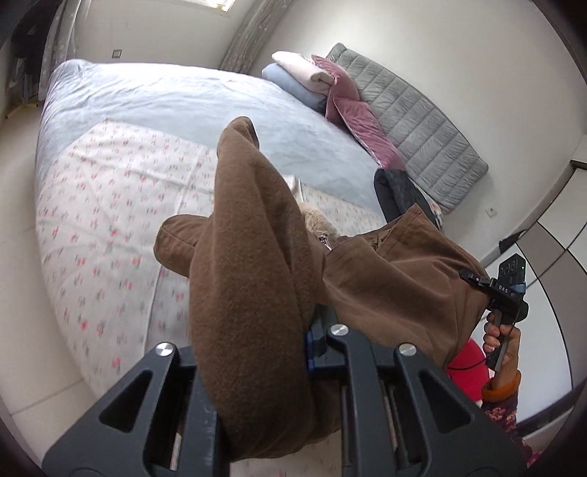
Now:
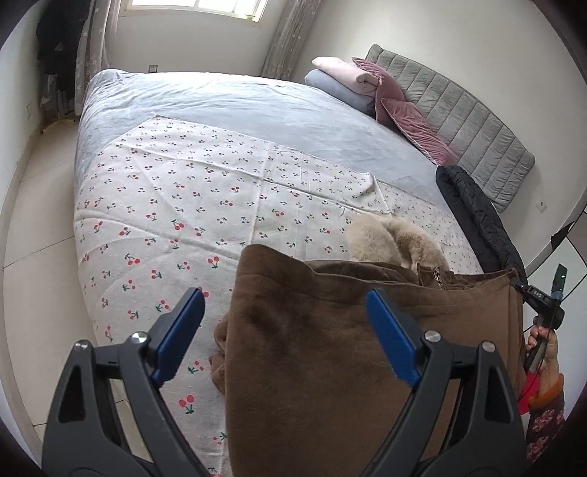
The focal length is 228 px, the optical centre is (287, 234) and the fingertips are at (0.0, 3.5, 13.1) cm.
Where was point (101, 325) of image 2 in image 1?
[60, 312]
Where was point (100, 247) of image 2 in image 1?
[57, 250]
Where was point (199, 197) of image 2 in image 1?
[131, 206]
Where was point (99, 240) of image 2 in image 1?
[56, 244]
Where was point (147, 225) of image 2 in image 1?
[91, 232]
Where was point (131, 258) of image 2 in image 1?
[79, 259]
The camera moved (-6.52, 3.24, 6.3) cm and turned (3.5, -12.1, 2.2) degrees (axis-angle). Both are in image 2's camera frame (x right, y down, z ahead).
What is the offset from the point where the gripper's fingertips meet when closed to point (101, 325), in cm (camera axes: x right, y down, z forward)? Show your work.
Match in image 1: (60, 312)
Lens distortion: too large to triangulate
Depth ≈ 14.0 cm
Right of the camera ≈ -16.7 cm
Down from the camera ≈ 8.1 cm
From the fingertips = (right, down, depth) - fingertips = (-16.7, 8.1, 14.0) - (0.0, 3.5, 13.1) = (-16.7, 4.6, 0.9) cm
Would closing now pinch that exact spot? no
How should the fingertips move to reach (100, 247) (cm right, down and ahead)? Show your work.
Match in image 1: (57, 250)
Lens distortion: too large to triangulate
Depth ≈ 17.9 cm
Right of the camera ≈ -19.6 cm
Down from the camera ≈ 1.4 cm
From the fingertips = (right, down, depth) - fingertips = (-19.6, 1.4, 17.9) - (0.0, 3.5, 13.1) = (-19.6, -2.1, 4.8) cm
Would closing now pinch that exact spot? no
